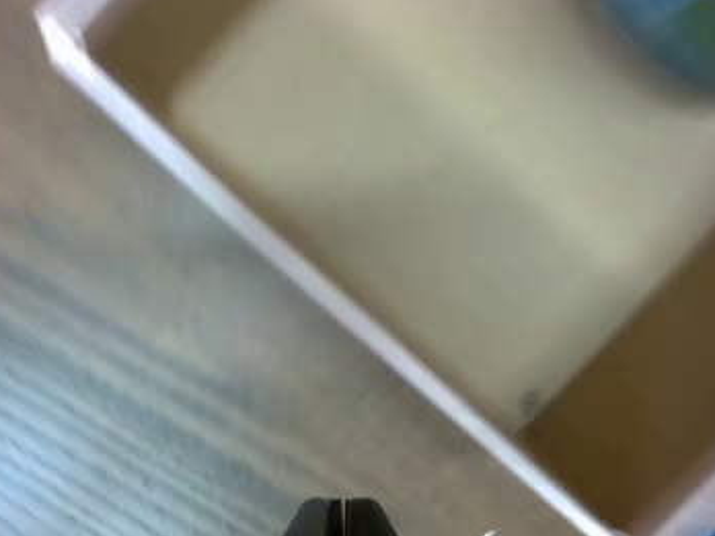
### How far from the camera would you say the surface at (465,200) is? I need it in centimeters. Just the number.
25.3

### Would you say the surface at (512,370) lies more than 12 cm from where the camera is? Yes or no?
Yes.

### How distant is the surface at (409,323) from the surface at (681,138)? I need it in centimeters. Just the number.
12.3

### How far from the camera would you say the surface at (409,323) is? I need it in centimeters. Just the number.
25.5

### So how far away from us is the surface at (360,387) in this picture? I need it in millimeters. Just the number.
256

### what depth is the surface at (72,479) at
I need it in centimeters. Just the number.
25.2

